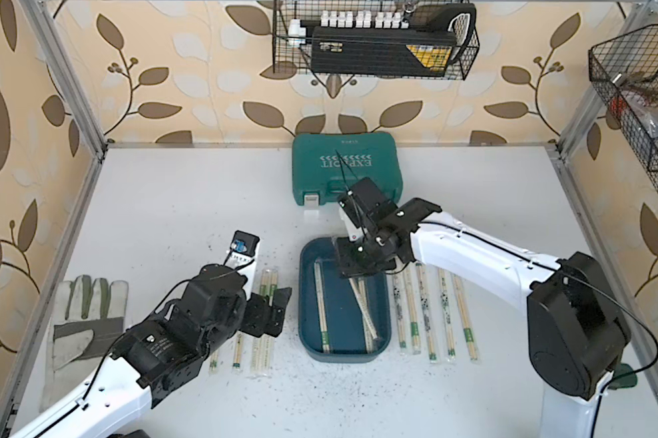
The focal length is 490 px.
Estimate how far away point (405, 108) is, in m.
1.176
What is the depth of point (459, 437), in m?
0.818
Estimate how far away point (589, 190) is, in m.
1.197
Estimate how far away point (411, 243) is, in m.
0.649
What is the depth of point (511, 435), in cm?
81.3
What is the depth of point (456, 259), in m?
0.598
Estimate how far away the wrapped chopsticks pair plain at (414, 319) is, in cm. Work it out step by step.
Opposite edges: (414, 285), (414, 353)
Physical size ≈ 13.2 cm
Apparent size = 353 − 285 = 68 px
Depth = focal length × physical size ÷ apparent size = 490 × 13.2 ÷ 68 = 95.1 cm
